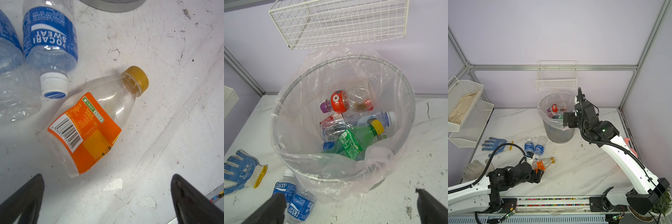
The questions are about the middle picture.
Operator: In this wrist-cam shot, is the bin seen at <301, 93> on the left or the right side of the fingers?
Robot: left
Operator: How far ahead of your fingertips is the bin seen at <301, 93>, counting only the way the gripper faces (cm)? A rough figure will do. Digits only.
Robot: 25
